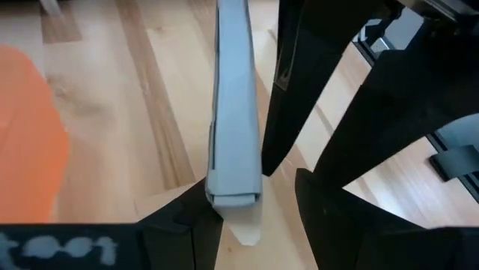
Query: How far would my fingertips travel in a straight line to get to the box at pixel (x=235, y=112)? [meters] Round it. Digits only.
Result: 0.05
